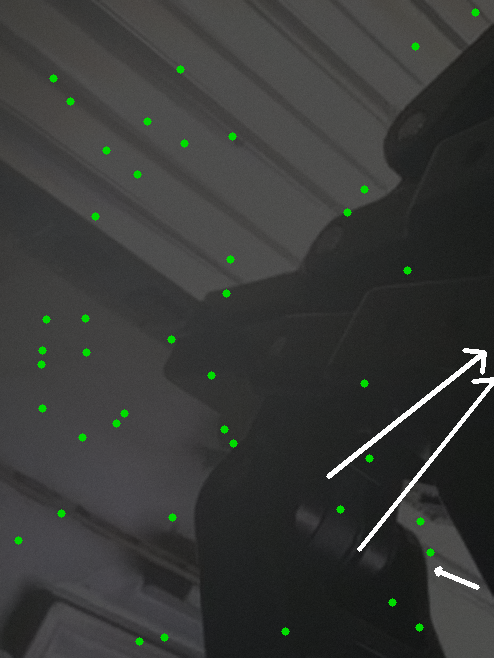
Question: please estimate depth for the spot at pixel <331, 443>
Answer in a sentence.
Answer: The camera is 114 mm from the spot at pixel <331, 443>.

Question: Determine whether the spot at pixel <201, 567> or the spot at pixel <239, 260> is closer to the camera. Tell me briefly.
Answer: Should be the spot at pixel <201, 567>.

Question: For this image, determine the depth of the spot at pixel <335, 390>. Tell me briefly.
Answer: 102 mm from the camera.

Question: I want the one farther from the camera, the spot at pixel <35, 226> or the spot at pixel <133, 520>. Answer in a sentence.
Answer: I think the spot at pixel <133, 520>.

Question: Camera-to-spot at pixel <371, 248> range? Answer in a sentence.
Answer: The spot at pixel <371, 248> sits about 112 mm away.

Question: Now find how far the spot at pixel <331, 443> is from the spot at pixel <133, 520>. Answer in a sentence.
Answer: That's roughly 118 mm.

